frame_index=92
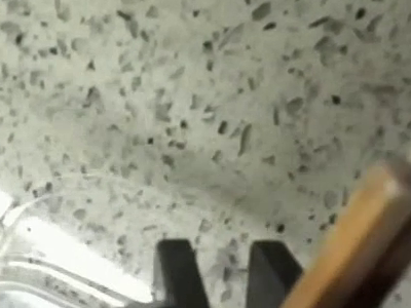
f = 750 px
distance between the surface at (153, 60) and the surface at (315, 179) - 4.9 centimeters
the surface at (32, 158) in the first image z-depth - 19.9 centimeters
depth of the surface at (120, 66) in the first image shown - 18.9 centimeters
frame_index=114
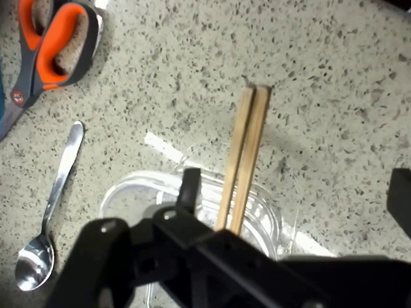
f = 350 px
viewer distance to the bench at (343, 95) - 21.5 centimeters
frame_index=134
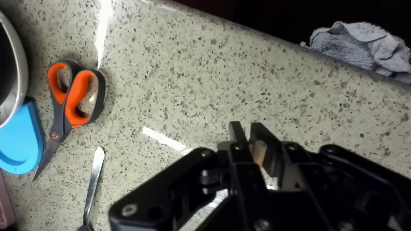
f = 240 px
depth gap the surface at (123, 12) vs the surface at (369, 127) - 3.3 centimeters
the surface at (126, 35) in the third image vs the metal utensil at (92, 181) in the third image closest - The surface at (126, 35) in the third image
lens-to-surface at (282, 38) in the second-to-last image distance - 22.2 centimeters
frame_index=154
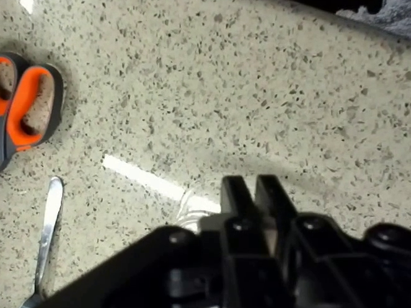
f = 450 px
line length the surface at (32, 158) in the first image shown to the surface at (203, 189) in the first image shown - 4.7 centimeters
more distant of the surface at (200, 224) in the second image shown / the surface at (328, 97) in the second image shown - The surface at (328, 97) in the second image shown
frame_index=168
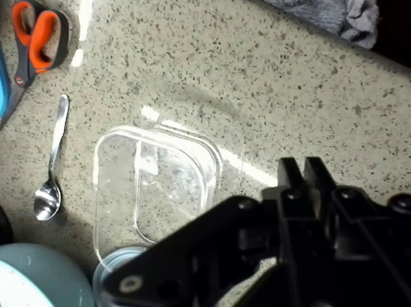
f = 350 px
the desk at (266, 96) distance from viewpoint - 33.1 centimeters
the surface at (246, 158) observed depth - 36.2 centimeters
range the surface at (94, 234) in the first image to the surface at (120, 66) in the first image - 4.6 centimeters
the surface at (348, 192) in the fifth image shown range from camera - 12.8 centimeters
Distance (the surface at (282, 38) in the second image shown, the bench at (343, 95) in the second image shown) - 5.4 centimeters
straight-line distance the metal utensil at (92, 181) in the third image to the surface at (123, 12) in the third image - 20.7 centimeters
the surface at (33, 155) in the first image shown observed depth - 19.8 centimeters
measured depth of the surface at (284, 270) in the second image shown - 8.0 centimeters
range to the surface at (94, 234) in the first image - 20.0 centimeters
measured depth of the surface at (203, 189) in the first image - 19.2 centimeters
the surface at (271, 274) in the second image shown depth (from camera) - 8.0 centimeters
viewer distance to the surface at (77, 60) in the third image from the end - 26.6 centimeters
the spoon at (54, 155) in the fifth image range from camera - 46.8 centimeters
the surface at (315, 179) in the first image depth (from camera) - 18.7 centimeters
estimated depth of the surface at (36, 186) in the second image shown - 34.4 centimeters
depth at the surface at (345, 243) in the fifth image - 11.5 centimeters
